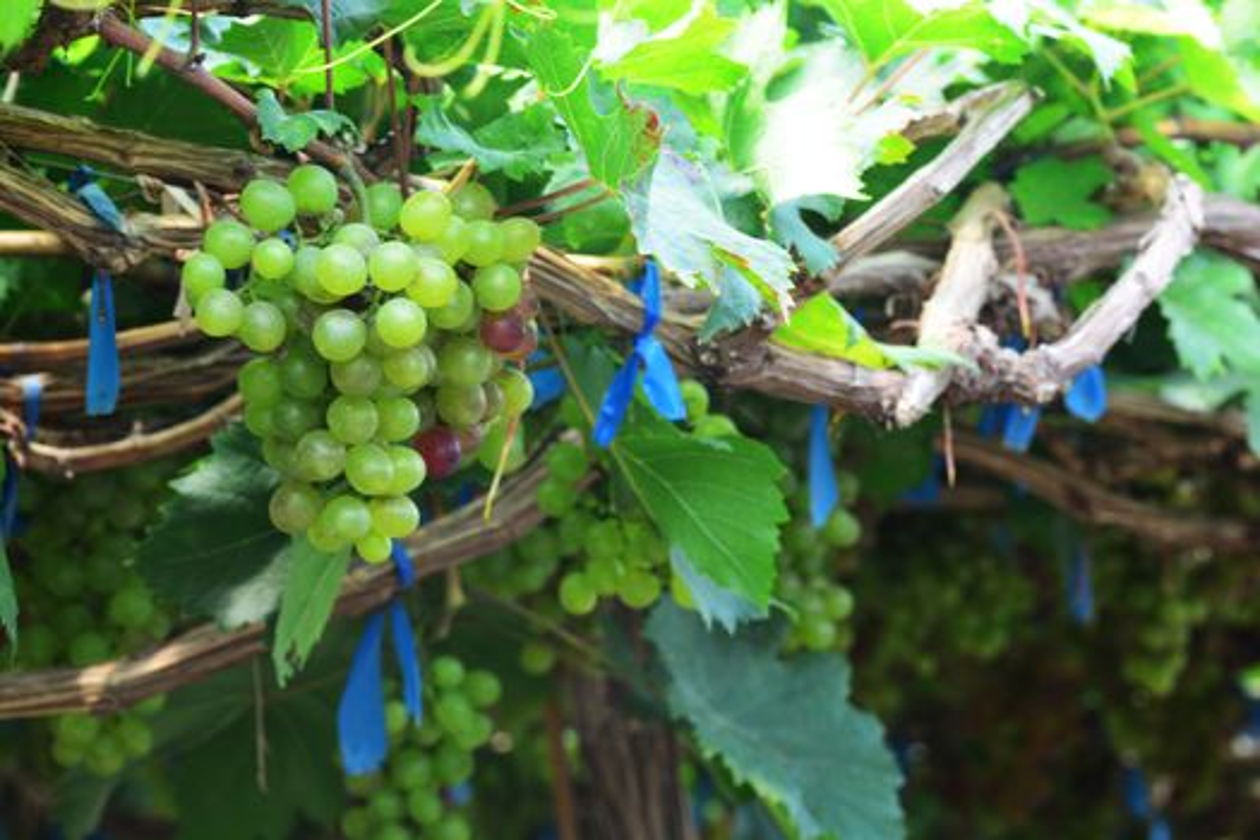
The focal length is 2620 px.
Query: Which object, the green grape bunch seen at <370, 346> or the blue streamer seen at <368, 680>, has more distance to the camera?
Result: From the camera's viewpoint, the farther of the green grape bunch seen at <370, 346> and the blue streamer seen at <368, 680> is the blue streamer.
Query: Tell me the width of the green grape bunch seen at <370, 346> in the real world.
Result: The span of the green grape bunch seen at <370, 346> from edge to edge is 13.9 cm.
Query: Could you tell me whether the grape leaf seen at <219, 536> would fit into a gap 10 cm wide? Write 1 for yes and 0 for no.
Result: 1
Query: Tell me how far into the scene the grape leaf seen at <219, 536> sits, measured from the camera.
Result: The depth of the grape leaf seen at <219, 536> is 115.5 cm.
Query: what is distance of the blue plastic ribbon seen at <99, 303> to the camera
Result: From the lens, the blue plastic ribbon seen at <99, 303> is about 101.5 cm away.
